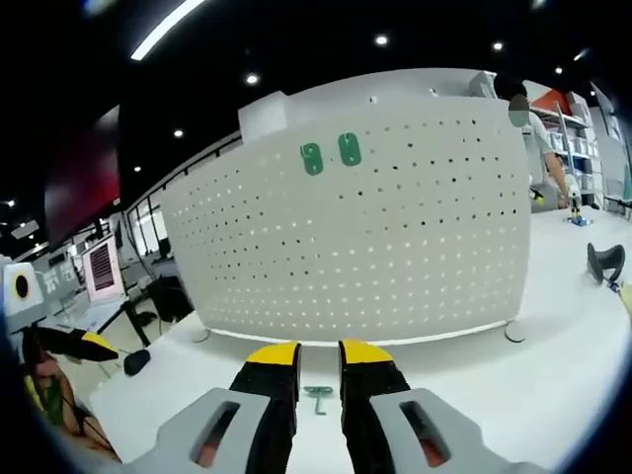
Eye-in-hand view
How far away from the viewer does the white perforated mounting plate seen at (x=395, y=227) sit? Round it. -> Roughly 26 cm from the viewpoint.
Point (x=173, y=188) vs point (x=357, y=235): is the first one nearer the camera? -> no
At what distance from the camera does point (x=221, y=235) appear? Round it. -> I'd say 35 cm.
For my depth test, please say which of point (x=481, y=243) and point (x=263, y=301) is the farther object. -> The more distant is point (x=263, y=301).
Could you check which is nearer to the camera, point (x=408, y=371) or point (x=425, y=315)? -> Point (x=408, y=371).
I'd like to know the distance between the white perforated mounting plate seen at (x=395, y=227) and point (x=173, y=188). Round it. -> ~44 cm
